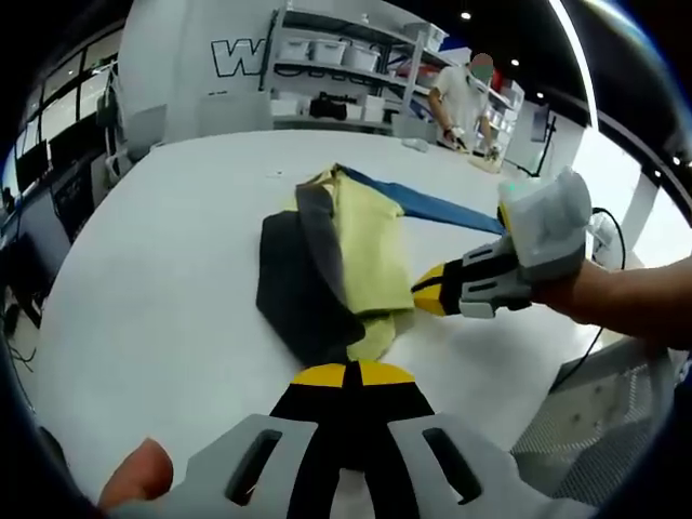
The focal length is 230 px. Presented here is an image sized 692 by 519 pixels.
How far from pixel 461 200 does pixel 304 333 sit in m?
0.533

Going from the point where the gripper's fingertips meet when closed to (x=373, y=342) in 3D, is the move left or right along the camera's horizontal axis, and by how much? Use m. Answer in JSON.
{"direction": "right", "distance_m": 0.021}

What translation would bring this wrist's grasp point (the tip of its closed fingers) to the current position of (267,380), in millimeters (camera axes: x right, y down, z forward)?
(-63, 44, 29)

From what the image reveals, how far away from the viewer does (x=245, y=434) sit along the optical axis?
0.158 feet

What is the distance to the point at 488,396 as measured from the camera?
0.531 ft

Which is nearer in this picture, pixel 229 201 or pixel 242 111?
pixel 229 201

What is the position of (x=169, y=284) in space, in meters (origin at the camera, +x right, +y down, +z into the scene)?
(-0.203, 0.029, 0.195)

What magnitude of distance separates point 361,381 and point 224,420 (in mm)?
123

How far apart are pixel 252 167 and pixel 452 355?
1.768 ft

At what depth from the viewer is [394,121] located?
1181 mm

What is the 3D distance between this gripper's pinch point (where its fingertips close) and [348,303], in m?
0.074

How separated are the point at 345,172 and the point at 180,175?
40.2 cm

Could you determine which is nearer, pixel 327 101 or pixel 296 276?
pixel 296 276

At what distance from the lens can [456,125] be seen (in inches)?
47.46

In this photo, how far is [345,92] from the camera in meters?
2.266

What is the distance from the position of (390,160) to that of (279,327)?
26.35 inches

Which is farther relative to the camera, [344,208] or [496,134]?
[496,134]

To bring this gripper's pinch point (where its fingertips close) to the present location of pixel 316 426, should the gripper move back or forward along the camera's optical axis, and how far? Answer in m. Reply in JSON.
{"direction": "back", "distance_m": 0.068}

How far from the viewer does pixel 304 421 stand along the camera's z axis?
0.060 m

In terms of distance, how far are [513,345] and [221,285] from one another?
0.339m

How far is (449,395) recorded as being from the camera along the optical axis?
0.164 metres

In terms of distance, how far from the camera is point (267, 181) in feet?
1.394

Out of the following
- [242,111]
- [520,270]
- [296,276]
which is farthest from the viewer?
[242,111]

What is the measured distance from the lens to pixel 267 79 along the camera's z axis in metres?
1.403

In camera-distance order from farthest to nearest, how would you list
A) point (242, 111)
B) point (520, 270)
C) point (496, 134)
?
point (496, 134) → point (242, 111) → point (520, 270)

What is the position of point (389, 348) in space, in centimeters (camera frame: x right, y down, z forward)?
(3.5, 8.1, 19.6)

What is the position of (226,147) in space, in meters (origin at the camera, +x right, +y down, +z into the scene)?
(-0.408, -0.365, 0.608)
